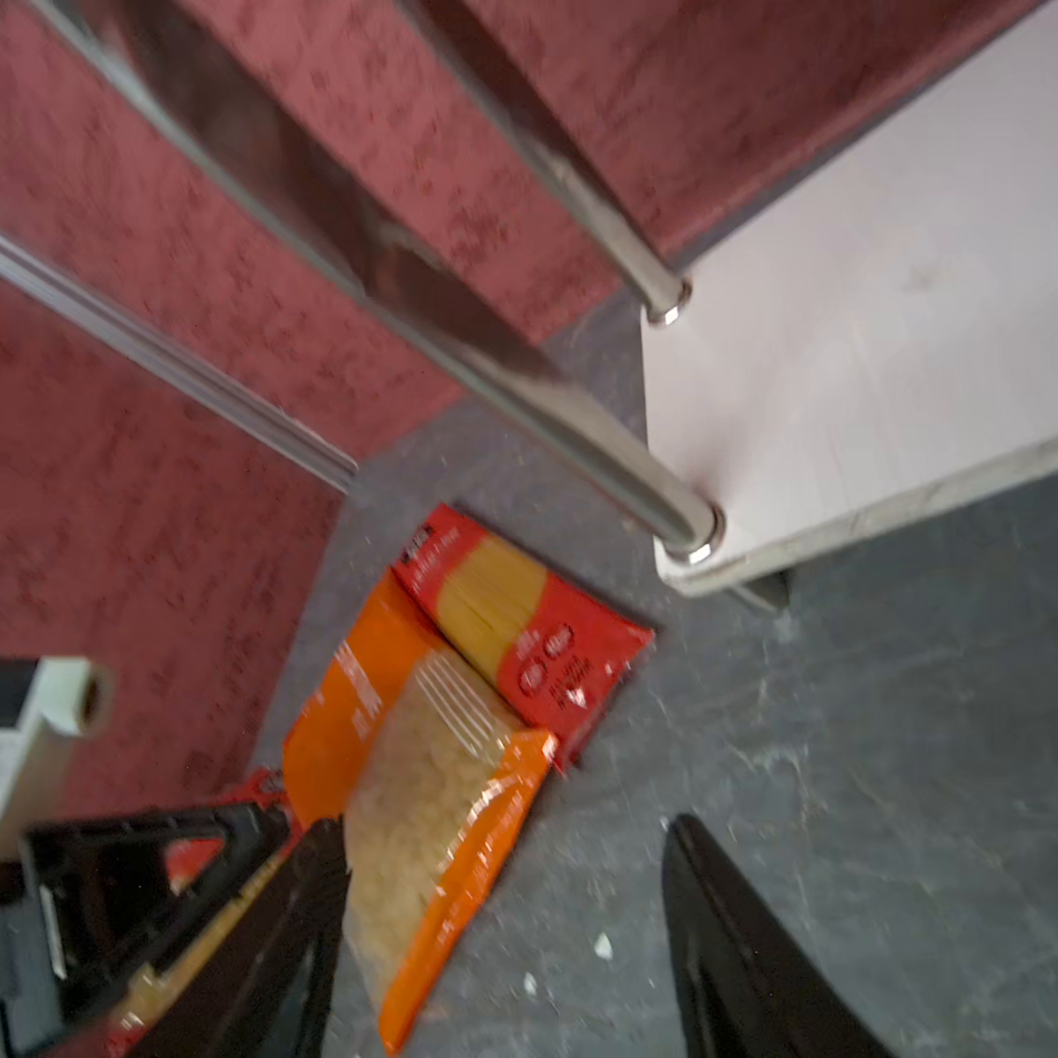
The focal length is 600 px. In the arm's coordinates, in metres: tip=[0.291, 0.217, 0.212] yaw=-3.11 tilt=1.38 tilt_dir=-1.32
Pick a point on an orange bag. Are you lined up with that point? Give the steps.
Orange bag: pixel (407, 747)
Spot straight below the gripper: (956, 1013)
Gap right in the picture ≈ -0.239 m
Gap up in the picture ≈ 0.155 m
Picture right, in the arm's axes = (cos(yaw), sin(yaw)) = (cos(-3.11), sin(-3.11)) = (-1.000, -0.032)
Picture up, in the arm's axes = (-sin(yaw), cos(yaw)) = (0.032, -1.000)
Move = gap right × picture right + gap up × picture up = -0.239 × (-1.000, -0.032) + 0.155 × (0.032, -1.000) = (0.244, -0.147) m
Target = tip + move = (0.291, 0.217) + (0.244, -0.147) = (0.535, 0.070) m
Length of the move = √(0.244² + (-0.147)²) = 0.285 m
Lined up (within 0.02 m)? 0.285 ≥ 0.02, so no
